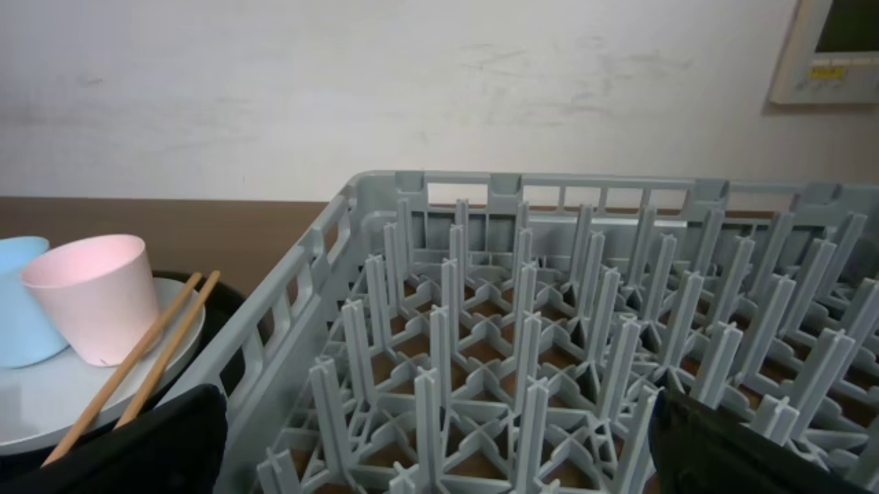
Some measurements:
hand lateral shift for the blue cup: 0.313 m to the left
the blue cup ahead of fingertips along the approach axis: 0.205 m
